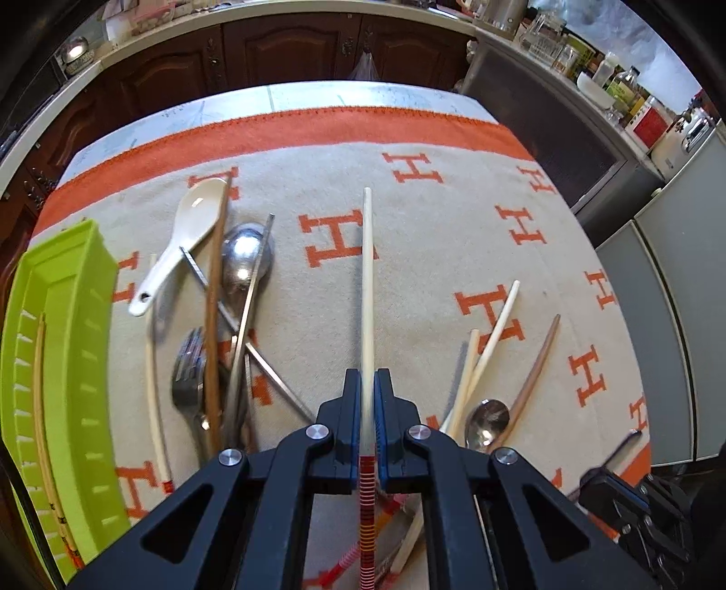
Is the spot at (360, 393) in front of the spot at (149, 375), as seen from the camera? yes
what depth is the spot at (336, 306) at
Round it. 0.17 metres
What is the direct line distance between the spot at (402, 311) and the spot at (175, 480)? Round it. 0.18 metres
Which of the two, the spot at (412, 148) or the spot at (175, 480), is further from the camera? the spot at (412, 148)
